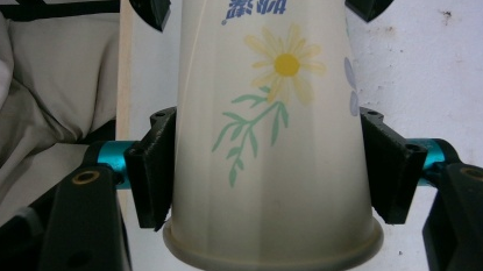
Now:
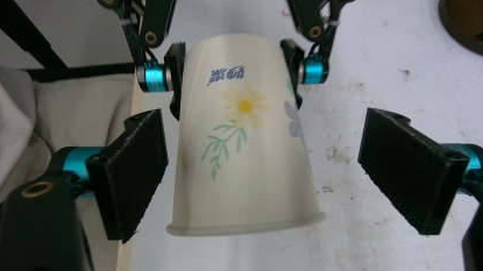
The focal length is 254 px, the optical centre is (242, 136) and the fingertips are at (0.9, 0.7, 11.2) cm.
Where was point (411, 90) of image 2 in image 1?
[450, 36]
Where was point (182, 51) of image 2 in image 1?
out of view
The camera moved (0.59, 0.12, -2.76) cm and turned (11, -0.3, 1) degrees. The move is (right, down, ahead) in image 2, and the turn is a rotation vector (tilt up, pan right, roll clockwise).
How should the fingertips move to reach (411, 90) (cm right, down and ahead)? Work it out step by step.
Same point in image 1: (450, 36)
Lens distortion: small
Without the rotation = (450, 36) rotated by (-11, 0.3, -1) degrees = (439, 85)
Parallax in x = 439 - 411 = 28 px
Pixels from centre = 439 - 242 = 197 px
Depth = (focal length × move right - pixels from centre × move ahead) / parallax = (254 × 0.59 - 197 × (-2.76)) / 28 = (149.86 - (-543.72)) / 28 = 693.58 / 28 = 24.8 cm
Right of the camera = (x - centre x) × depth / focal length = (411 - 242) × 24.8 / 254 = 16.5 cm
Down from the camera = (y - centre y) × depth / focal length = (90 - 136) × 24.8 / 254 = -4.5 cm
Offset = (right, down, depth) - fingertips = (16.5, -4.5, 24.8) - (0.9, 0.7, 11.2) = (15.6, -5.2, 13.6) cm
Between the fingers? no
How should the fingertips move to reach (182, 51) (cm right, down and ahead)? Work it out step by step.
Same point in image 1: out of view, so can't triangulate
Depth ≈ 14.5 cm
Right of the camera = (x - centre x) × depth / focal length = (182 - 242) × 14.5 / 254 = -3.4 cm
Down from the camera = (y - centre y) × depth / focal length = (51 - 136) × 14.5 / 254 = -4.9 cm
Offset = (right, down, depth) - fingertips = (-3.4, -4.9, 14.5) - (0.9, 0.7, 11.2) = (-4.3, -5.6, 3.3) cm
Between the fingers? no
